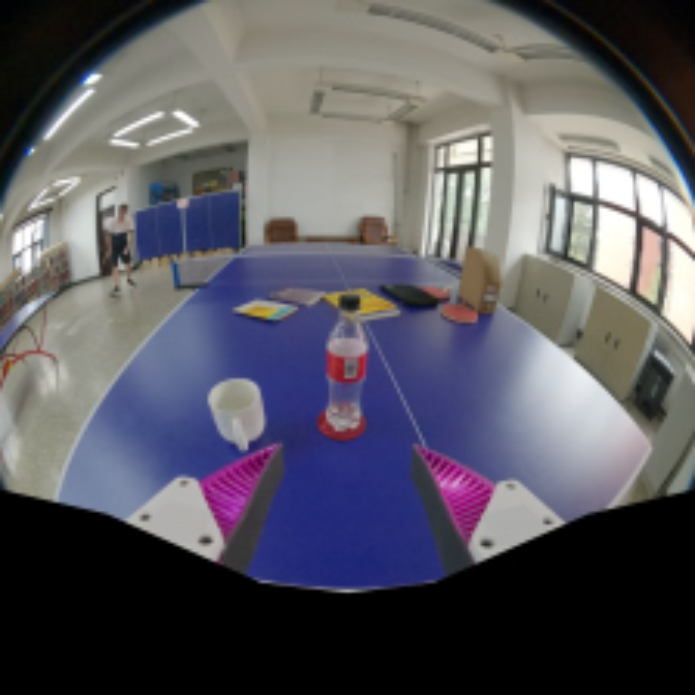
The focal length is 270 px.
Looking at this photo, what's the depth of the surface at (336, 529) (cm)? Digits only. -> 30.9
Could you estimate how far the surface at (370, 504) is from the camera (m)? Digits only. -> 0.348
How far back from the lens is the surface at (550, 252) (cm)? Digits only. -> 300.6
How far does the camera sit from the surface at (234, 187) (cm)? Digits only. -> 520.2
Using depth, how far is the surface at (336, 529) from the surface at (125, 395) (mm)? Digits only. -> 581
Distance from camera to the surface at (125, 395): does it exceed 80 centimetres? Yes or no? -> no
